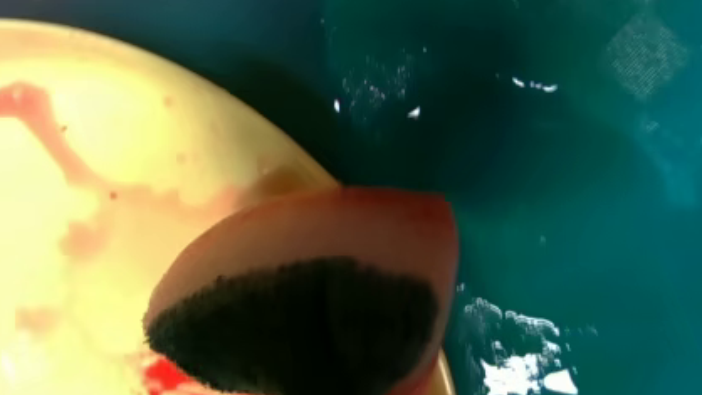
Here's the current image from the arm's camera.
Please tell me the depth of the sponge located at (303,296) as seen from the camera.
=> 8.7 cm
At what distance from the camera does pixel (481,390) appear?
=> 12.7 cm
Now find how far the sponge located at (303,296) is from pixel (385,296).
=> 1.4 cm
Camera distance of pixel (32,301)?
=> 14.1 cm
